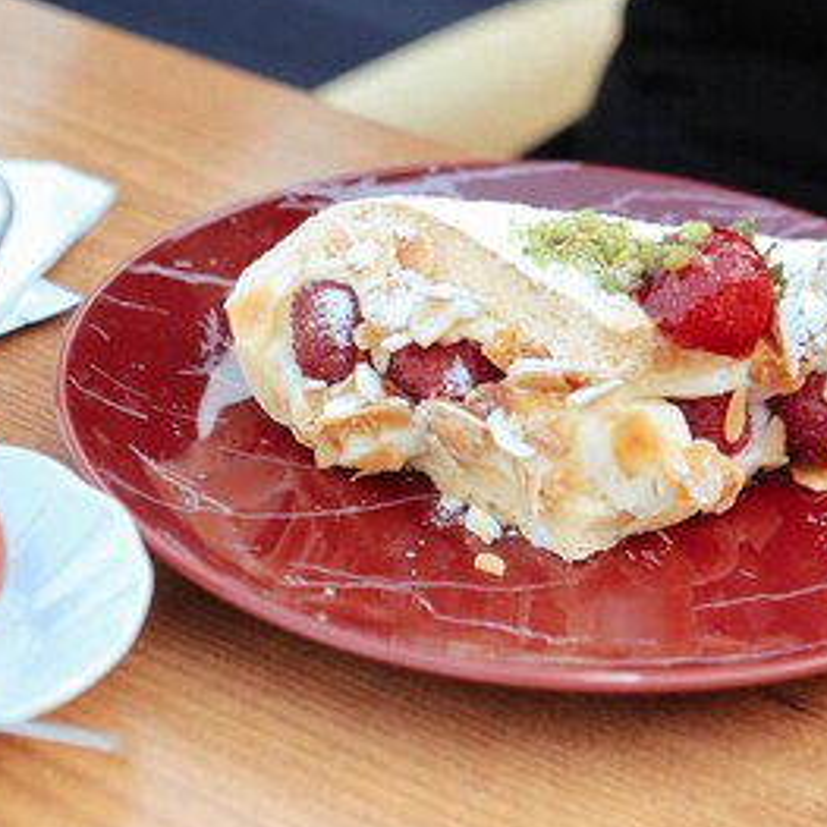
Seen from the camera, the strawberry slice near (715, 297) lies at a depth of 28.3 in.
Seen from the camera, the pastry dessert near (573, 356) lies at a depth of 28.5 in.
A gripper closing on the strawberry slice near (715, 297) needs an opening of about 0.9 in.
